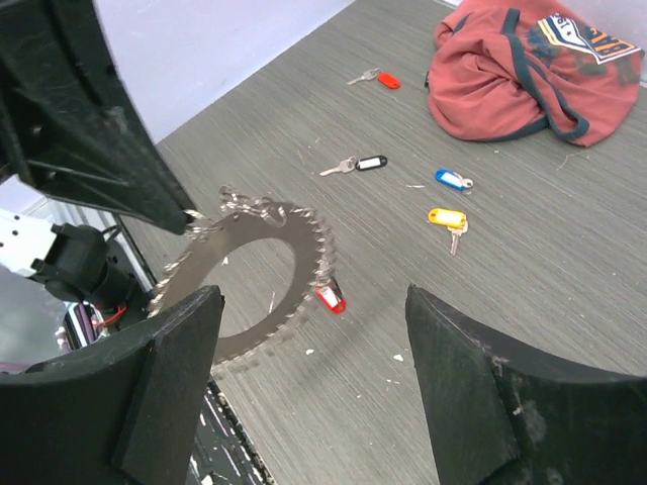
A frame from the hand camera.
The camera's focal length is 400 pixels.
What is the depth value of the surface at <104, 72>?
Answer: 7.0 inches
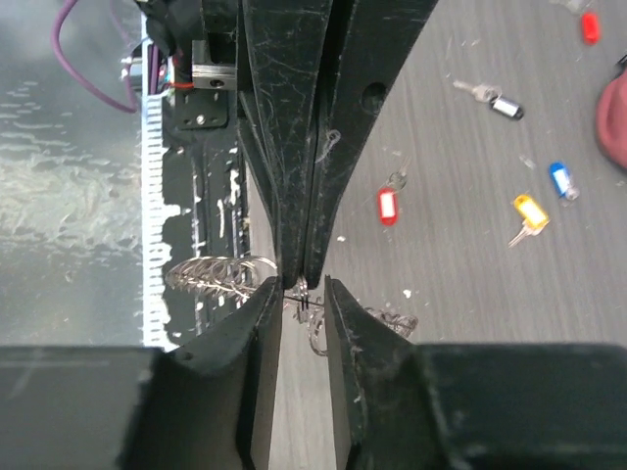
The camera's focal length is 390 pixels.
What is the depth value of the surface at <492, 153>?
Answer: 20.1 inches
